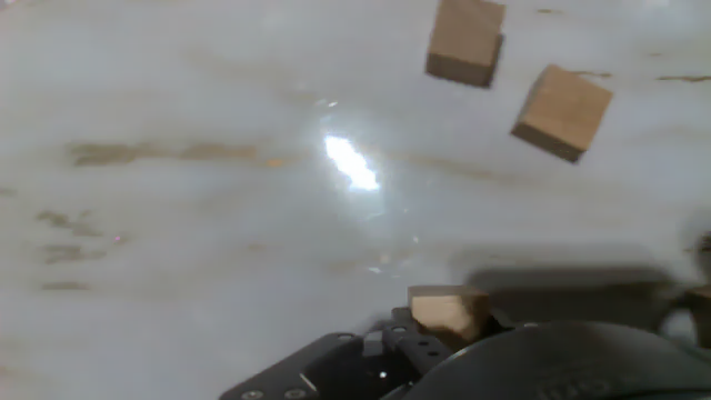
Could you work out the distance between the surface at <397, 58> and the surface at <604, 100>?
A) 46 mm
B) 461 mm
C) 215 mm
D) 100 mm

D

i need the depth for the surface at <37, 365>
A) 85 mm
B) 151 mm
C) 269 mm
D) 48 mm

C

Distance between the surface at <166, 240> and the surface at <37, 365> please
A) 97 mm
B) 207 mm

A

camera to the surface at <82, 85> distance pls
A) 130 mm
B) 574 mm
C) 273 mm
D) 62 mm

C

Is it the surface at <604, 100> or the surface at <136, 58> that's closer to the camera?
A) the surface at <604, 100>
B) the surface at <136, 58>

A

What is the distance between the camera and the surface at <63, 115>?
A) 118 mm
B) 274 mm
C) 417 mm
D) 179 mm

B

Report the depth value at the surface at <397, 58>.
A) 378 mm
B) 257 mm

B

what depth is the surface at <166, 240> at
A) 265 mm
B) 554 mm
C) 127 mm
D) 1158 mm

A

